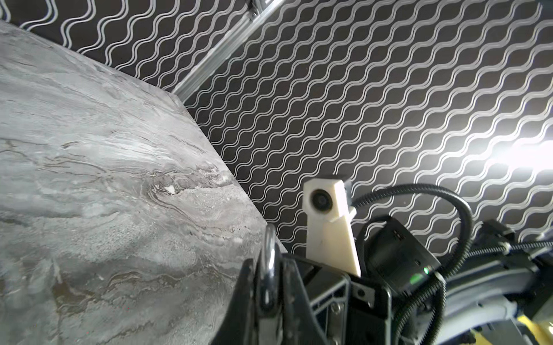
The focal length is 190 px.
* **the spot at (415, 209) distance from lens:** 58 cm
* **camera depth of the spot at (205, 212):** 40 cm
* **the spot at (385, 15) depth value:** 58 cm
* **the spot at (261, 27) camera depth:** 66 cm
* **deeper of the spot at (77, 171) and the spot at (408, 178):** the spot at (408, 178)
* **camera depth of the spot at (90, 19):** 38 cm
